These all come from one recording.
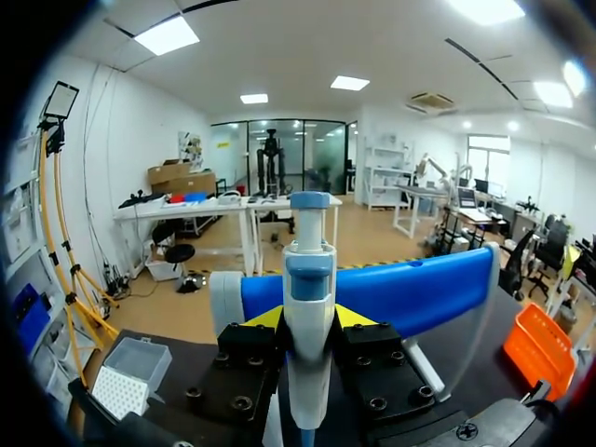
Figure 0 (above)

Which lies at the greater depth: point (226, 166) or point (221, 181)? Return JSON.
{"answer": "point (226, 166)"}

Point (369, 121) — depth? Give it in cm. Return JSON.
{"answer_cm": 390}

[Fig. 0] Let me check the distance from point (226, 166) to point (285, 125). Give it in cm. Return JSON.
{"answer_cm": 208}

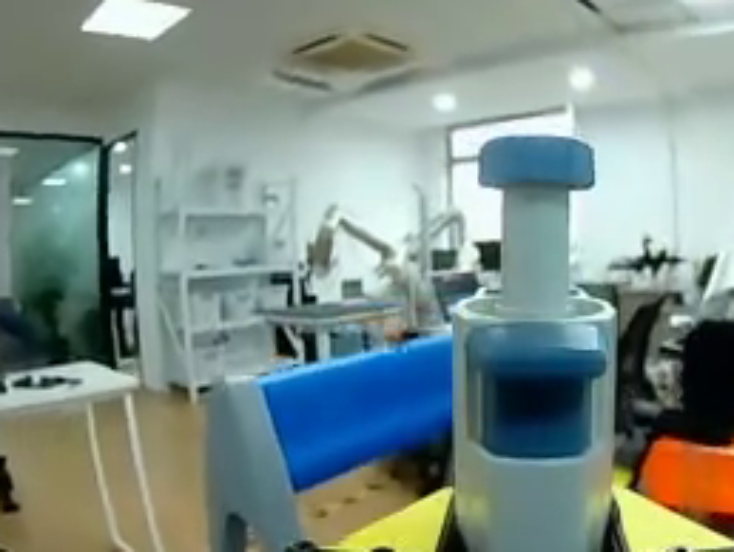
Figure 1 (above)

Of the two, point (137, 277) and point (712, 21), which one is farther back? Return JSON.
{"answer": "point (137, 277)"}

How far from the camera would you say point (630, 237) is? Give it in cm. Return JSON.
{"answer_cm": 536}

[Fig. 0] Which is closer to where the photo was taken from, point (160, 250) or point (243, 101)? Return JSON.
{"answer": "point (160, 250)"}

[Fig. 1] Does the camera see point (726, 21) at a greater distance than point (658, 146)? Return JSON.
{"answer": false}

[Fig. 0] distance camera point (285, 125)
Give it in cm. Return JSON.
{"answer_cm": 505}

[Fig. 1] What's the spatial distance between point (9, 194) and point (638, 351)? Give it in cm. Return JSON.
{"answer_cm": 552}

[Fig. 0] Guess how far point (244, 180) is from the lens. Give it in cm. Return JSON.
{"answer_cm": 545}

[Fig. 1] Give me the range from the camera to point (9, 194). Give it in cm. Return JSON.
{"answer_cm": 503}

